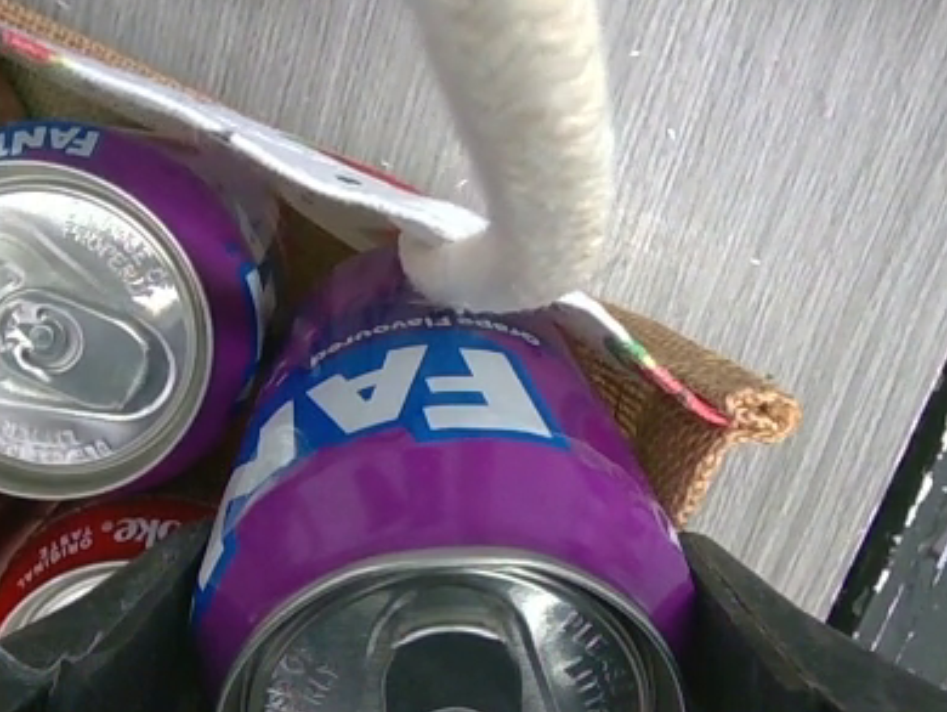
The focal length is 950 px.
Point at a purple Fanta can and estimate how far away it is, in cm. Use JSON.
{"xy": [445, 594], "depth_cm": 10.2}
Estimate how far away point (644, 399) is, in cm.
15.7
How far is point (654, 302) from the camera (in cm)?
27.6
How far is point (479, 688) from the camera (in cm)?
10.3
